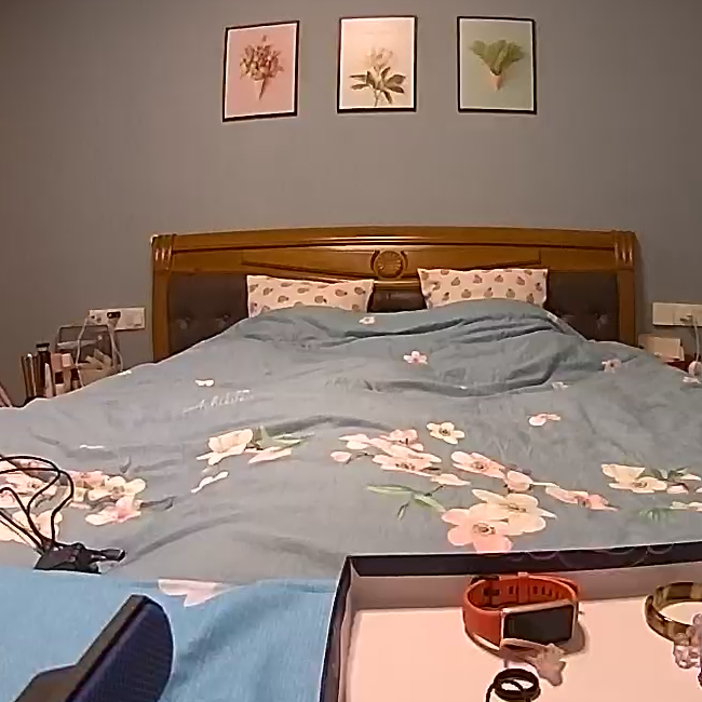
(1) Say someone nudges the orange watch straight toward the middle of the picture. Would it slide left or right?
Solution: left
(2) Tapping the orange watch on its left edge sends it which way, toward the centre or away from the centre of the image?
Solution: away from the centre
